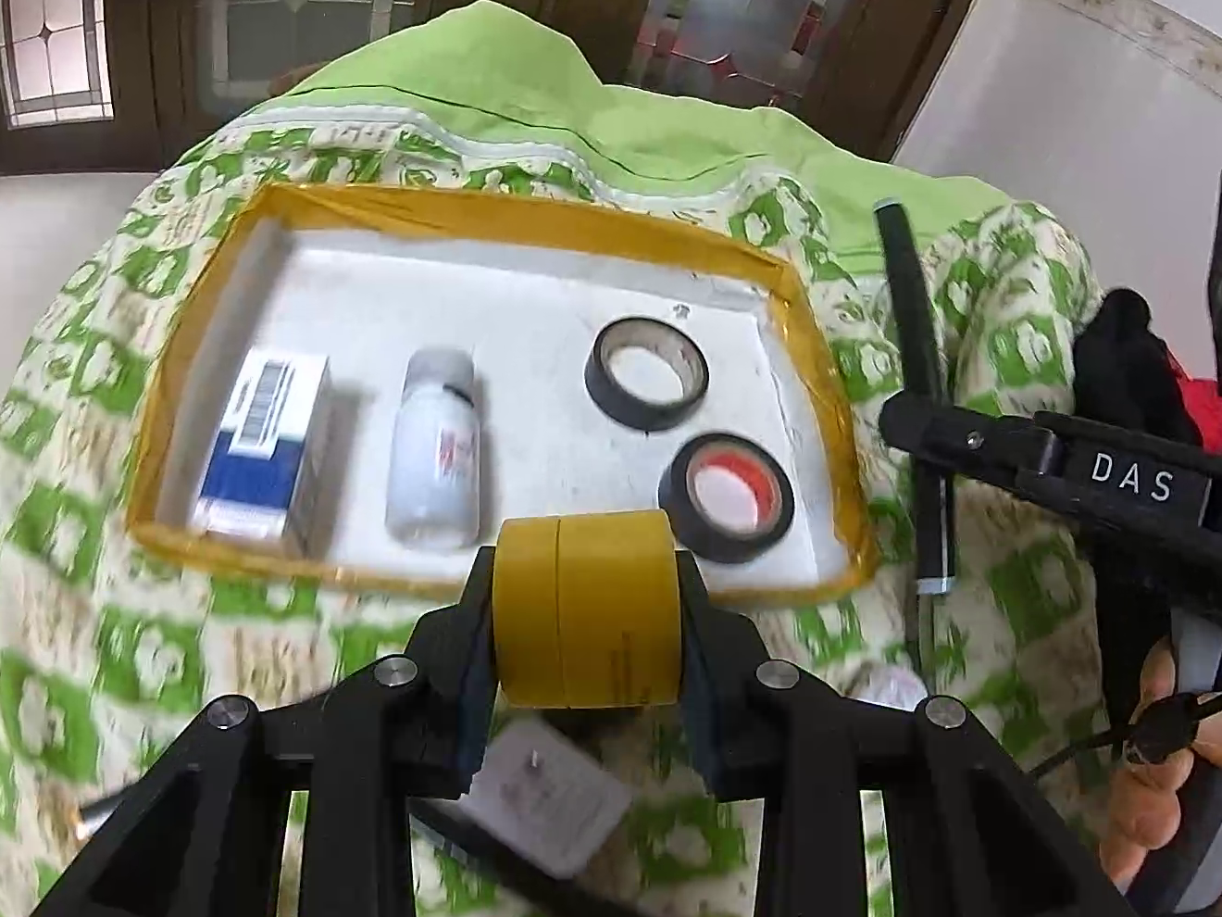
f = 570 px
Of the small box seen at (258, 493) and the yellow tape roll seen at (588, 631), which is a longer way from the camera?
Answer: the small box
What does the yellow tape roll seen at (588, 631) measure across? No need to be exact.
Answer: 3 cm
